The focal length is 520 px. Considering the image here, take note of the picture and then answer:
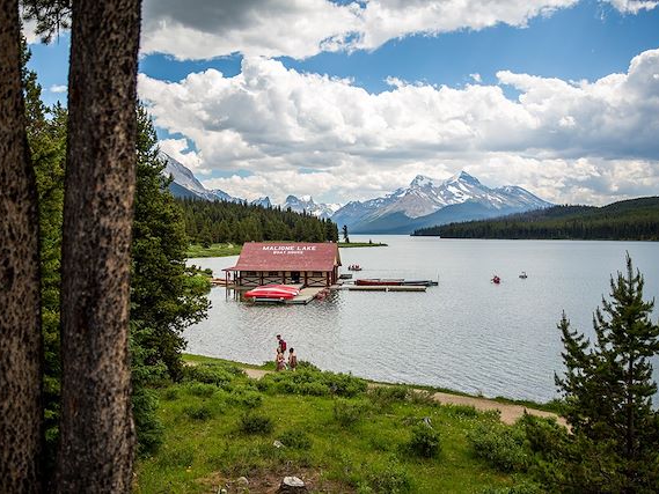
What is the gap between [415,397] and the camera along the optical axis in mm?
20308

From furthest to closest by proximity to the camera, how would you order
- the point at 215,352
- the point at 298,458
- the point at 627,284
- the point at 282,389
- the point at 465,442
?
1. the point at 215,352
2. the point at 282,389
3. the point at 465,442
4. the point at 298,458
5. the point at 627,284

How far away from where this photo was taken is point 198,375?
2158 cm

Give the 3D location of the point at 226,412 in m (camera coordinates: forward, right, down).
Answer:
(16.60, -3.27, 5.26)

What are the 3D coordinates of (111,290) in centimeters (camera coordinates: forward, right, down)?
(435, -182, 37)

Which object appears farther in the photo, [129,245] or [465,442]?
[465,442]

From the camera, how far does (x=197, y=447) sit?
13.1m

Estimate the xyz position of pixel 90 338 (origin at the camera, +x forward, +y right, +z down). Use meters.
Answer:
(4.29, -1.96, 0.75)

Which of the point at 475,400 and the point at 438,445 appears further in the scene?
the point at 475,400

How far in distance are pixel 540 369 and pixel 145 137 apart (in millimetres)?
25823

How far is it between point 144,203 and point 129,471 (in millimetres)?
15524

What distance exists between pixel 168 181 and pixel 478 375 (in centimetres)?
2037

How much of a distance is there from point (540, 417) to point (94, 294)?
17935mm

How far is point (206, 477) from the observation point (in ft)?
36.6

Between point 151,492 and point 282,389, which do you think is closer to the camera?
point 151,492

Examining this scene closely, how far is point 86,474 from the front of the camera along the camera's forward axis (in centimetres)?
433

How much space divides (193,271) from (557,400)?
15.2 meters

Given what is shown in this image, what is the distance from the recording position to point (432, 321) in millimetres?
48496

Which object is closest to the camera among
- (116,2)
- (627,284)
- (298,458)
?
(116,2)

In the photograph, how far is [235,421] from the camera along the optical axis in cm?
1545

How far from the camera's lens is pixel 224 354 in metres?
35.2

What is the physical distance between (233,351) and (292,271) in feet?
118

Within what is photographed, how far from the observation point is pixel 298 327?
146 ft
